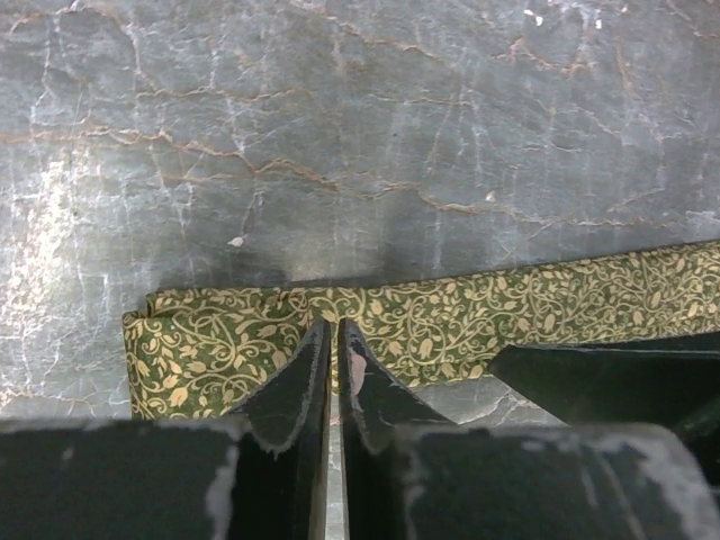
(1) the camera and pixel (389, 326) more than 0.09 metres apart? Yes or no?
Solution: yes
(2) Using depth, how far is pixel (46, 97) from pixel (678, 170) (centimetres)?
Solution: about 27.1 centimetres
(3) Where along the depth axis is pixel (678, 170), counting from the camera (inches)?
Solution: about 9.6 inches
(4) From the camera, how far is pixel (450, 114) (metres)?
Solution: about 0.194 metres
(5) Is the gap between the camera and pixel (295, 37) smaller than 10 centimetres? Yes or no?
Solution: no
